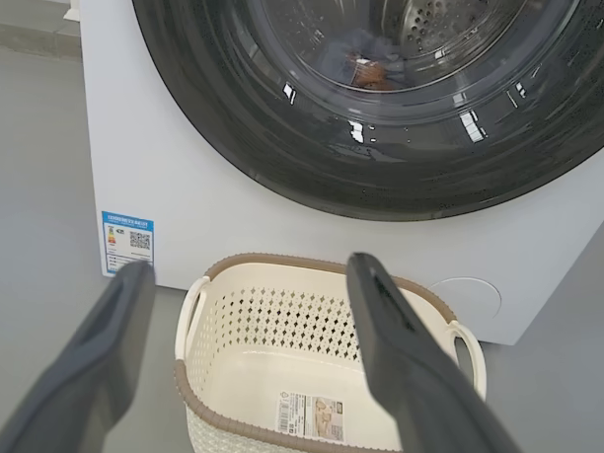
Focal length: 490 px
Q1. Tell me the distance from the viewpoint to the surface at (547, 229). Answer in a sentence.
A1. It's 55.9 centimeters away.

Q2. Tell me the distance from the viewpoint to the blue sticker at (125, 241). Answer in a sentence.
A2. It's 59.5 centimeters away.

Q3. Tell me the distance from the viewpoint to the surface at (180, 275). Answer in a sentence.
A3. It's 62.9 centimeters away.

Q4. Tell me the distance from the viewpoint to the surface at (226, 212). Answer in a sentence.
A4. It's 55.9 centimeters away.

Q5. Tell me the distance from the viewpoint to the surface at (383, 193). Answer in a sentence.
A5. It's 49.6 centimeters away.

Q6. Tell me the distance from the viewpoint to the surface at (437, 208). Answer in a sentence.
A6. It's 50.1 centimeters away.

